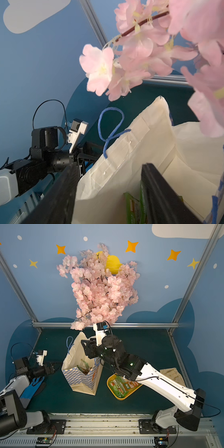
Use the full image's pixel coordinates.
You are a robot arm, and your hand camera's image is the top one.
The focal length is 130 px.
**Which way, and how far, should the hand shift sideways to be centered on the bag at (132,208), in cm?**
Right by 6.4 cm.

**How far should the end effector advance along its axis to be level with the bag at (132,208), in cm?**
~11.8 cm.

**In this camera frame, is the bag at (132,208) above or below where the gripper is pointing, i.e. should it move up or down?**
Down.

